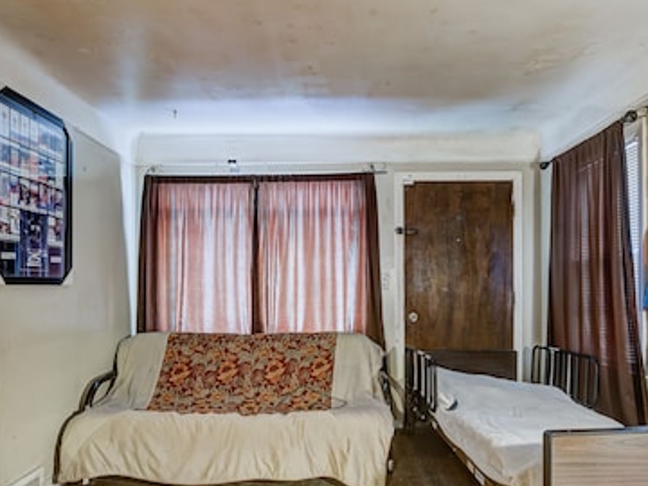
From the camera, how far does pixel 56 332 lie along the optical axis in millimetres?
2940

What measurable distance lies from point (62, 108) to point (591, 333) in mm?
3598

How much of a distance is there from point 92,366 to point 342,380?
1724mm

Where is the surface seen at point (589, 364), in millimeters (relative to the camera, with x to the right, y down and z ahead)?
(1672, 770, 2979)

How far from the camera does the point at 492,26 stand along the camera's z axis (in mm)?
2370

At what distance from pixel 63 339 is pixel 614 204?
11.1 ft

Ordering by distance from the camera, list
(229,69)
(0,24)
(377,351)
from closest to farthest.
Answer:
(0,24), (229,69), (377,351)

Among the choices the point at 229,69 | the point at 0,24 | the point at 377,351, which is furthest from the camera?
the point at 377,351

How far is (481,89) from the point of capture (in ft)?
10.2

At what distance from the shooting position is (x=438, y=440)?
12.1 ft

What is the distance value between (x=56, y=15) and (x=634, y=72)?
294 centimetres

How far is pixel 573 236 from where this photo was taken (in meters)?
3.33

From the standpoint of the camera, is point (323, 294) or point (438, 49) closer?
point (438, 49)

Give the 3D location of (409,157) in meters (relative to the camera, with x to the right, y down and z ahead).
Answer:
(0.71, -0.69, 4.11)

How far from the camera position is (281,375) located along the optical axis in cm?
343

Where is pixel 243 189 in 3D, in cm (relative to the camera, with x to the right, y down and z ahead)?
(-65, -42, 408)

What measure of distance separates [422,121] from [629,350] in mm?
2085

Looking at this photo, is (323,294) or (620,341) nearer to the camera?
(620,341)

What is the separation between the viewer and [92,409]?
307 centimetres

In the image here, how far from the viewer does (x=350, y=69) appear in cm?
283

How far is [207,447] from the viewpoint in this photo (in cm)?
286

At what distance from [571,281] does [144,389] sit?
3039 mm

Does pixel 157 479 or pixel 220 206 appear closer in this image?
pixel 157 479
